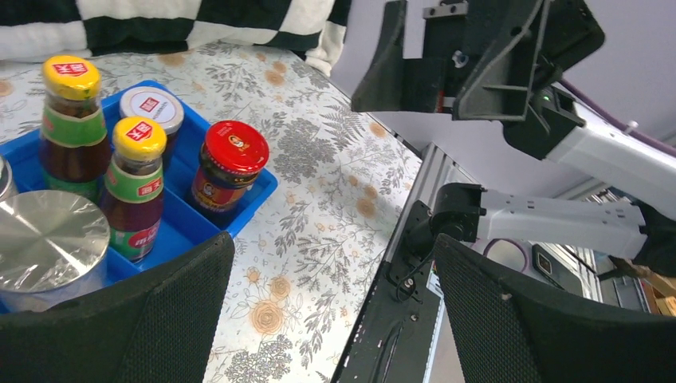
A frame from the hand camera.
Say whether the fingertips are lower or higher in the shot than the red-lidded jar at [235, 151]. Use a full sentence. The fingertips are lower in the shot.
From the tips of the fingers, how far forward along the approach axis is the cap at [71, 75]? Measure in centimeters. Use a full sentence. Along where the gripper points, the separation between its tips and the cap at [71, 75] is 13.3 centimeters.
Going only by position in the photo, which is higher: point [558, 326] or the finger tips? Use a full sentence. In the photo, the finger tips appear higher than point [558, 326].
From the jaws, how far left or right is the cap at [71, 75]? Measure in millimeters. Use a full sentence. The lateral shift required before the jaws line up with the cap at [71, 75] is 185 millimeters to the left.
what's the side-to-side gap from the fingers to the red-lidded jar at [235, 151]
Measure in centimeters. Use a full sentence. Lining my fingers up with the red-lidded jar at [235, 151] takes a sideways move of 10.2 centimeters to the left.
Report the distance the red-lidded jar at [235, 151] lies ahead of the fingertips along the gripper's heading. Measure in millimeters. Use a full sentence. The forward distance from the fingertips along the gripper's axis to the red-lidded jar at [235, 151] is 171 millimeters.
